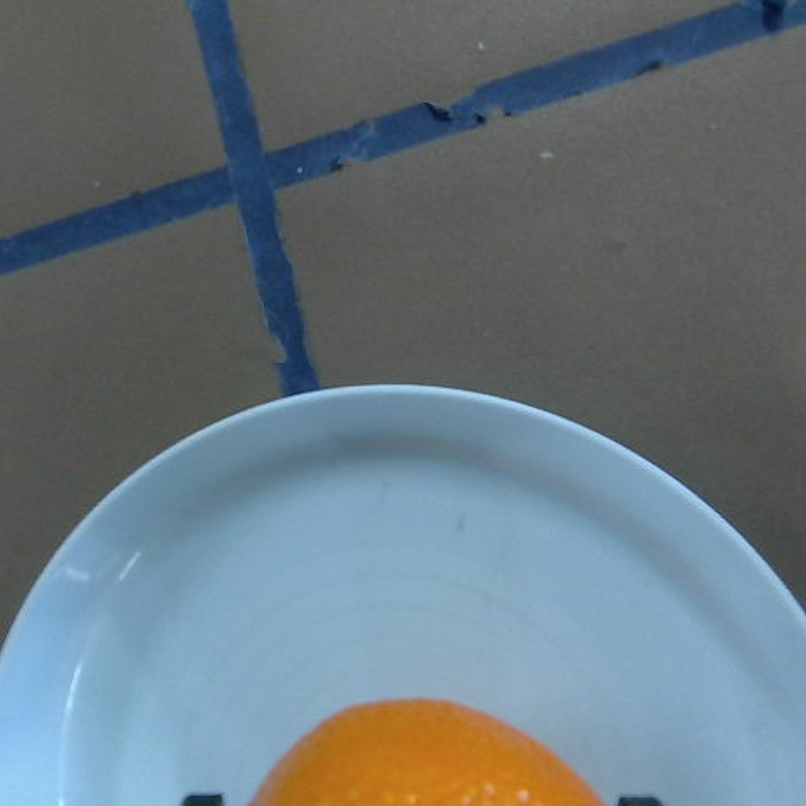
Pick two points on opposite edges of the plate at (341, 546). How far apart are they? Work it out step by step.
Real span ≈ 16.0 cm
Edge pixels: (31, 596), (788, 596)
Span in the image = 788 − 31 = 757 px
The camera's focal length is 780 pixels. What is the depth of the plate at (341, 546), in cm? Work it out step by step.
Depth = focal length × real span / span in the image = 780 × 16.0 / 757 = 16.5 cm
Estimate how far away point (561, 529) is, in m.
0.17
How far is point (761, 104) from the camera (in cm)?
17.5
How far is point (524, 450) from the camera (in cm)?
16.5
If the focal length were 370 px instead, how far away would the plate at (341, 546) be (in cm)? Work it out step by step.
Depth = focal length × real span / span in the image = 370 × 16.0 / 757 = 7.8 cm
